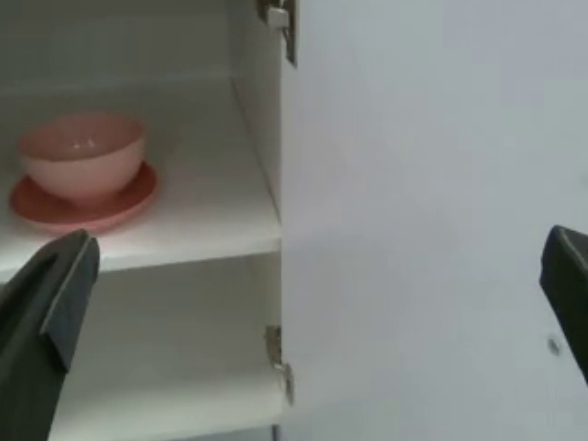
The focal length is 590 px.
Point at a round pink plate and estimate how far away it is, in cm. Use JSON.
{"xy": [62, 216], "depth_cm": 61.9}
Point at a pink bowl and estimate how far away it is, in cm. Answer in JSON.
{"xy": [98, 171], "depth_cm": 61.2}
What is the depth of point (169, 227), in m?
0.629
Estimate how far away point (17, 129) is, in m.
0.791
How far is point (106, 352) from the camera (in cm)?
83.5
